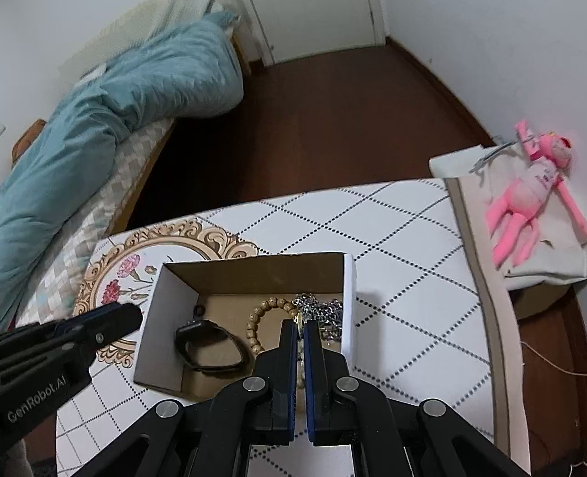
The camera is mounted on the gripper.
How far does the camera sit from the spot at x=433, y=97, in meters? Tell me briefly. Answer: The distance between the lens and the spot at x=433, y=97 is 1.117 m.
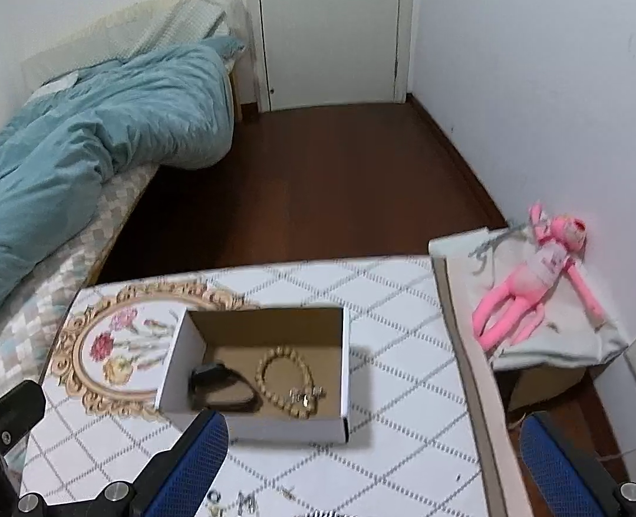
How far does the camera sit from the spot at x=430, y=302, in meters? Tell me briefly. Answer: The distance between the lens and the spot at x=430, y=302 is 0.437 m.
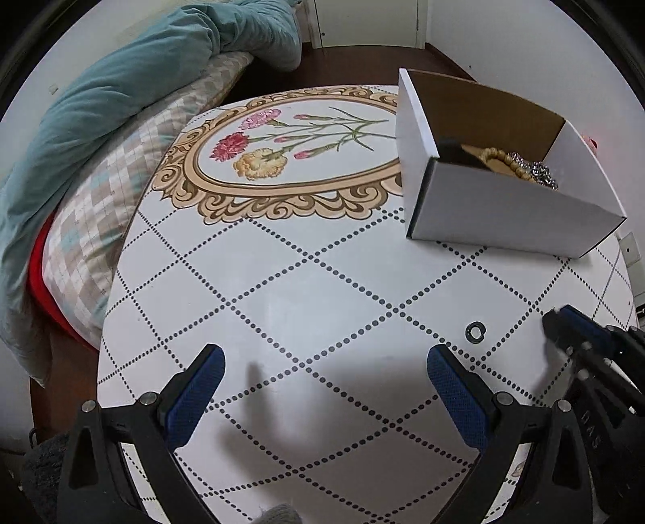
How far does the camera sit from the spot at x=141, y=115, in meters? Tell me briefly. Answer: The distance between the lens and the spot at x=141, y=115 is 0.271 m.
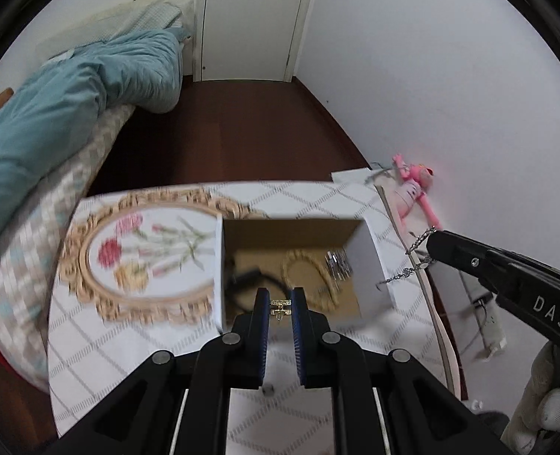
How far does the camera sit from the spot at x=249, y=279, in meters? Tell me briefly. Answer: The distance between the lens and the spot at x=249, y=279 is 0.251 m.
